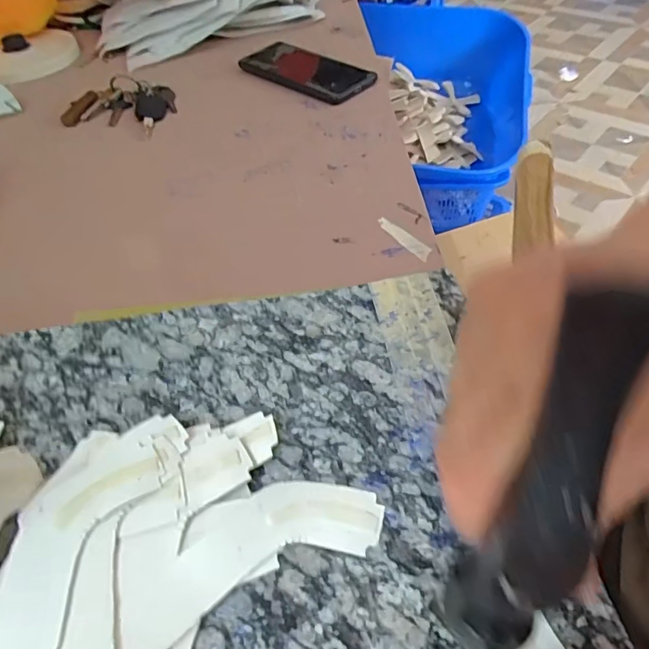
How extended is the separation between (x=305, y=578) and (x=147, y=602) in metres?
0.063

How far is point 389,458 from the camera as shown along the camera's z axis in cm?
25.3

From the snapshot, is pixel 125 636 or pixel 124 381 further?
pixel 124 381

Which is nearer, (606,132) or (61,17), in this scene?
(61,17)

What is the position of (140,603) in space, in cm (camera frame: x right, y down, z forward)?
(-7.1, 10.8, 20.0)

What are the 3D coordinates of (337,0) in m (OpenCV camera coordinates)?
(0.020, -0.477, 0.762)

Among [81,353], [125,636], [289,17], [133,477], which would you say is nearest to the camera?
[125,636]

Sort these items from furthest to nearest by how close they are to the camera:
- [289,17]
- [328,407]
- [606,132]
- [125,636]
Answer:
[606,132] > [289,17] > [328,407] > [125,636]

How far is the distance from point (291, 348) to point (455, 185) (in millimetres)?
923

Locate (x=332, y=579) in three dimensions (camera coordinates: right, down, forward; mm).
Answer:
(3, 108, 218)

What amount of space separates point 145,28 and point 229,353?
57.4 centimetres

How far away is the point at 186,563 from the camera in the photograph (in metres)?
0.212

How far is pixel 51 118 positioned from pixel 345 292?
0.456 metres

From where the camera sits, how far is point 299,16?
0.695 metres

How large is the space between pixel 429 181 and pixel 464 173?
0.245 feet

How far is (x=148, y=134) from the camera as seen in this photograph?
0.543m

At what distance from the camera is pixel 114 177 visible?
491 millimetres

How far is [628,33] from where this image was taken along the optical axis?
2105 millimetres

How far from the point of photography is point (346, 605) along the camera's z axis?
211 millimetres

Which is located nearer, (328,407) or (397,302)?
(328,407)

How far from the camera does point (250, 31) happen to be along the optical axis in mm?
695

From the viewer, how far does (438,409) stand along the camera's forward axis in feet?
0.884

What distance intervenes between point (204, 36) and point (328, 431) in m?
0.611
